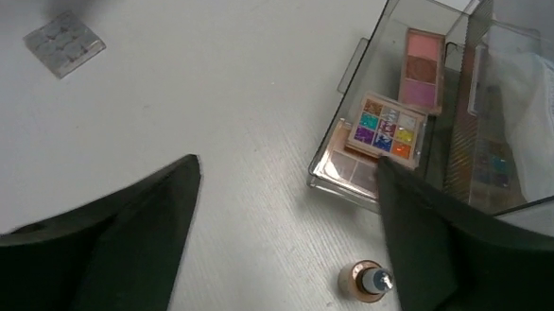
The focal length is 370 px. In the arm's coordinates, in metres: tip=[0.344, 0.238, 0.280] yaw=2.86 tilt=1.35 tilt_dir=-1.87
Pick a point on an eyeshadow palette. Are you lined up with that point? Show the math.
Eyeshadow palette: at (388, 129)
Spot straight below the gripper: (266, 251)
Error right in the picture: about 0.114 m
Error up in the picture: about 0.110 m
Picture right, in the arm's axes = (cos(yaw), sin(yaw)) = (cos(2.86), sin(2.86)) = (-0.961, 0.278)
Picture up, in the arm's axes = (-sin(yaw), cos(yaw)) = (-0.278, -0.961)
Move = error right * picture right + error up * picture up = 0.114 * (-0.961, 0.278) + 0.110 * (-0.278, -0.961) = (-0.140, -0.074) m
Target = tip + move = (0.344, 0.238) + (-0.140, -0.074) = (0.204, 0.164) m
Length of the move = sqrt((-0.140)^2 + (-0.074)^2) = 0.158 m
Lined up (within 0.02 m)? 0.158 >= 0.02, so no
